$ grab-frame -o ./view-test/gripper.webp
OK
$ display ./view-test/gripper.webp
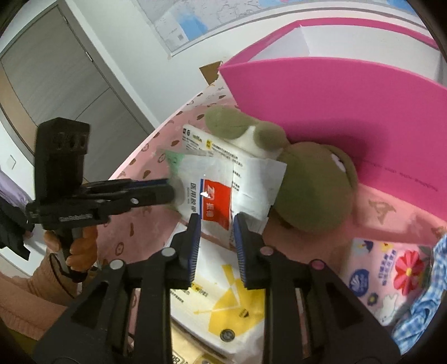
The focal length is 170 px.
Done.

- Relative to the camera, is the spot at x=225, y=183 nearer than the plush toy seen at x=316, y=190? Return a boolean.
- False
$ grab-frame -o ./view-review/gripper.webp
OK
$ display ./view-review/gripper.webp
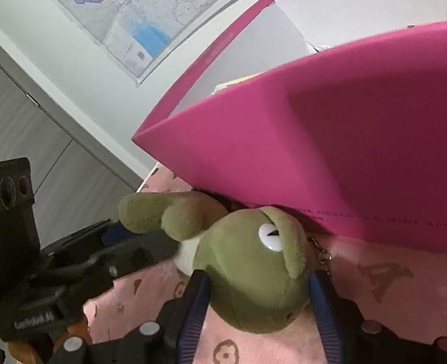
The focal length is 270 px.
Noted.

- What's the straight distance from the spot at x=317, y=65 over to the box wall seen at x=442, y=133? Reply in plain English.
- The box wall seen at x=442, y=133 lies at a distance from the spot at x=317, y=65 of about 1.3in.
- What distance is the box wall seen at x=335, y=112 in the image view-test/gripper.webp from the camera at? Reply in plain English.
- By my estimate, the box wall seen at x=335, y=112 in the image view-test/gripper.webp is 3.4in from the camera.
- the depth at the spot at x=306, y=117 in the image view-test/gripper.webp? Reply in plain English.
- From where the picture was taken, the spot at x=306, y=117 in the image view-test/gripper.webp is about 4.3in away.
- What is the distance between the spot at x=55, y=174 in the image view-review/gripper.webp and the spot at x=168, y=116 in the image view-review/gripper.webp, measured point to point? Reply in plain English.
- Taking depth into account, the spot at x=55, y=174 in the image view-review/gripper.webp and the spot at x=168, y=116 in the image view-review/gripper.webp are 50.7in apart.
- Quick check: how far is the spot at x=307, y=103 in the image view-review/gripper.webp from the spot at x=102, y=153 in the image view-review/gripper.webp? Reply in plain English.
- The distance separating the spot at x=307, y=103 in the image view-review/gripper.webp and the spot at x=102, y=153 in the image view-review/gripper.webp is roughly 56.5in.
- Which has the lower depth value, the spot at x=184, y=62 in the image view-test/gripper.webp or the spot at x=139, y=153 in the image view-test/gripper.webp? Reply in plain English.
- Between the spot at x=184, y=62 in the image view-test/gripper.webp and the spot at x=139, y=153 in the image view-test/gripper.webp, the one more in the foreground is the spot at x=139, y=153 in the image view-test/gripper.webp.
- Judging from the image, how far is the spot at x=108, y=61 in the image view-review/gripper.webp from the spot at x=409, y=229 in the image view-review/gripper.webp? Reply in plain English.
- The spot at x=409, y=229 in the image view-review/gripper.webp lies at a distance from the spot at x=108, y=61 in the image view-review/gripper.webp of about 31.9in.
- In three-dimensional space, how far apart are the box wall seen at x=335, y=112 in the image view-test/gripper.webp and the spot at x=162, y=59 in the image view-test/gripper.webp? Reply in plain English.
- Measured point to point, the box wall seen at x=335, y=112 in the image view-test/gripper.webp and the spot at x=162, y=59 in the image view-test/gripper.webp are 29.5in apart.
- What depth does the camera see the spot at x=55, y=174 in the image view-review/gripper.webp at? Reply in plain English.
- The distance from the camera to the spot at x=55, y=174 in the image view-review/gripper.webp is 46.4in.
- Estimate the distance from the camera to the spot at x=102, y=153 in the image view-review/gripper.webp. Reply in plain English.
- The camera sees the spot at x=102, y=153 in the image view-review/gripper.webp at a depth of 52.1in.
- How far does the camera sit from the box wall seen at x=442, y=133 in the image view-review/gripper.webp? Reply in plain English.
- The camera depth at the box wall seen at x=442, y=133 in the image view-review/gripper.webp is 1.8in.
